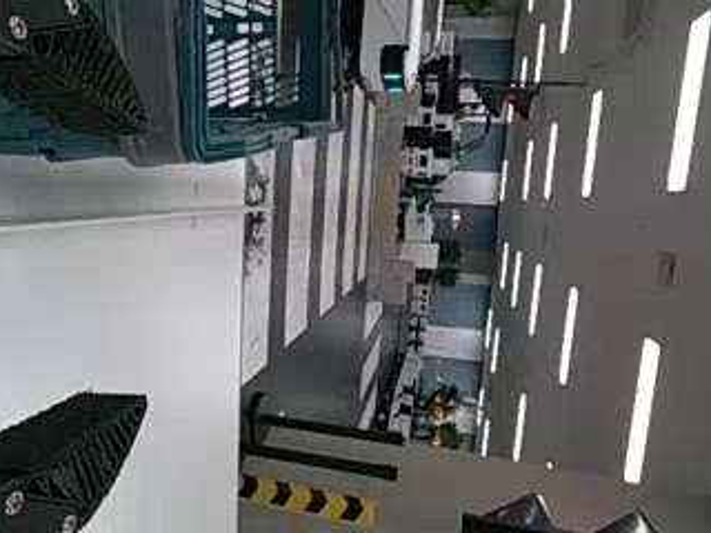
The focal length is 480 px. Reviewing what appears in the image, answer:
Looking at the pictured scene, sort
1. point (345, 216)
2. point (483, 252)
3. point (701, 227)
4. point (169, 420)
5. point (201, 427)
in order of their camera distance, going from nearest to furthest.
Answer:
point (169, 420), point (201, 427), point (701, 227), point (345, 216), point (483, 252)

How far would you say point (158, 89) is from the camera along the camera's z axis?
22.3 cm

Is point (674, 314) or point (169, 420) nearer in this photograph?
point (169, 420)

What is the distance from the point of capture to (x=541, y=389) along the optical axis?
7.44 meters

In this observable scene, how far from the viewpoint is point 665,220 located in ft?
12.86

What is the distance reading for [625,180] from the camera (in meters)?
4.86

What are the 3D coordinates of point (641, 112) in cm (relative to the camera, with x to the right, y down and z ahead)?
(263.8, -143.7, 461.9)

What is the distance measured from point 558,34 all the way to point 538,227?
3.30 metres

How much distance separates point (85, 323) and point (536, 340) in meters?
8.25

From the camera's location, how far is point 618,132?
17.020 feet

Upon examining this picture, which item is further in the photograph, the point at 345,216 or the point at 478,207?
the point at 478,207

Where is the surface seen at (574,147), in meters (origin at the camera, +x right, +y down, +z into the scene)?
(3.037, -1.663, 6.903)

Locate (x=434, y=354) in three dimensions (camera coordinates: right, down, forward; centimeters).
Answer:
(206.2, 232.1, 1294.0)

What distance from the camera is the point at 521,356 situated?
29.636 ft

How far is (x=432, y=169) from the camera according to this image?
9.55 metres

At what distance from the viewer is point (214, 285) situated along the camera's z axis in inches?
23.64

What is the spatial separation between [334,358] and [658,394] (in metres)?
2.85

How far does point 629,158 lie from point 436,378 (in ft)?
29.85

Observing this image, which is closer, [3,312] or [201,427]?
[3,312]

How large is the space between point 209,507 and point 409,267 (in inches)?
298.62

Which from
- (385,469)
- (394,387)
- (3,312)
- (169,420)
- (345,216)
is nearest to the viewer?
(3,312)

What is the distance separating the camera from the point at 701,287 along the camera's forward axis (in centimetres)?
332.3

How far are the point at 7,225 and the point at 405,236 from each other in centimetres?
979.7
